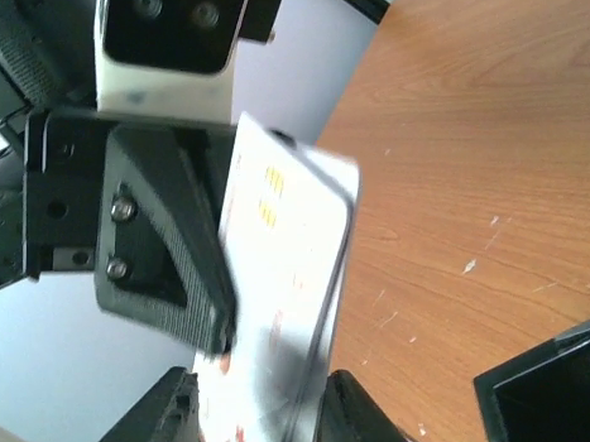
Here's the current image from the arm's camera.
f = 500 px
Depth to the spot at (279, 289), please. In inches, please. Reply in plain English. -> I'd estimate 3.8 in.
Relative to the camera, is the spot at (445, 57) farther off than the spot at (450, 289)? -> Yes
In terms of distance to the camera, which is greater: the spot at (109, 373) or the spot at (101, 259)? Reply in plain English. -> The spot at (109, 373) is further away.
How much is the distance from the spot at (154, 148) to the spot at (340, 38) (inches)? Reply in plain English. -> ~29.8 in
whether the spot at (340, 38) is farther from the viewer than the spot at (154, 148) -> Yes
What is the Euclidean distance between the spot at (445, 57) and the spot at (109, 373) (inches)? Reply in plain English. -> Close to 26.5 in.
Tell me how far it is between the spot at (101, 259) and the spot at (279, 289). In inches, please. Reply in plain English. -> Around 3.5 in, point to point.
